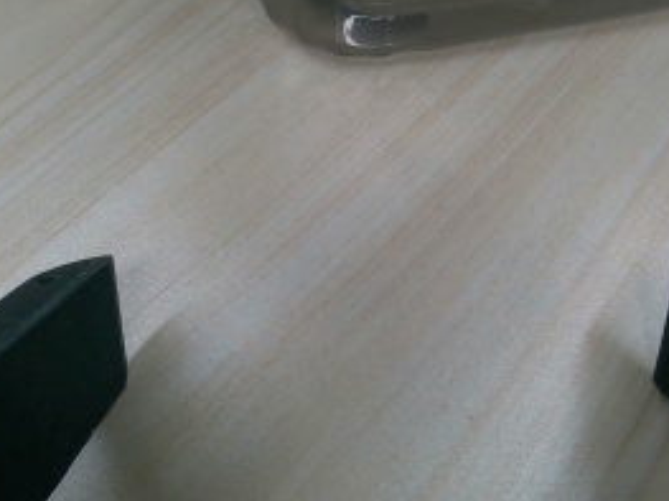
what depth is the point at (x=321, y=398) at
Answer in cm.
10 centimeters
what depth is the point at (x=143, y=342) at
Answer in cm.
10 centimeters
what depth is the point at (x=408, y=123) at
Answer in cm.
12 centimeters
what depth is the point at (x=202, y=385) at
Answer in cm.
10 centimeters
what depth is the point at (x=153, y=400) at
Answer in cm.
10 centimeters
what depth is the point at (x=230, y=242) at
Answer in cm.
11 centimeters
